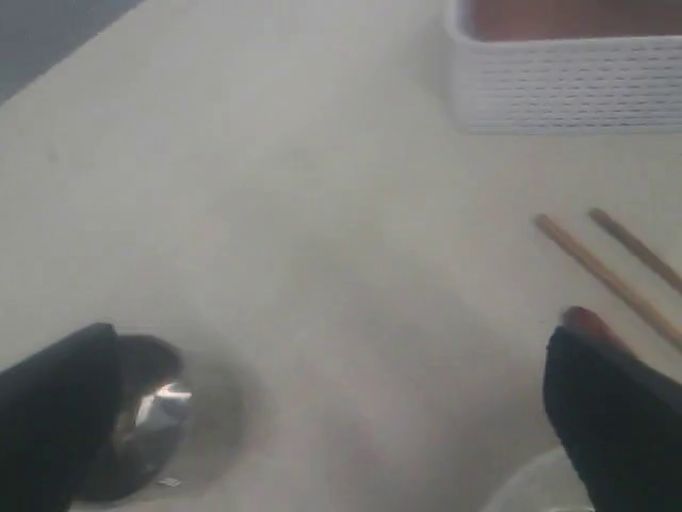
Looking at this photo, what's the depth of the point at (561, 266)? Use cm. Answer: approx. 30.6 cm
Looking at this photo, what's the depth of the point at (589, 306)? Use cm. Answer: approx. 29.4 cm
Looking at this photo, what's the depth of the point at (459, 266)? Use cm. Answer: approx. 31.3 cm
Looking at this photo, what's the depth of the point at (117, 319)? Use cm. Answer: approx. 32.8 cm
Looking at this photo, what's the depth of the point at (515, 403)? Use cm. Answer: approx. 28.1 cm
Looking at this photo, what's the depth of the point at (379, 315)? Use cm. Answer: approx. 30.8 cm
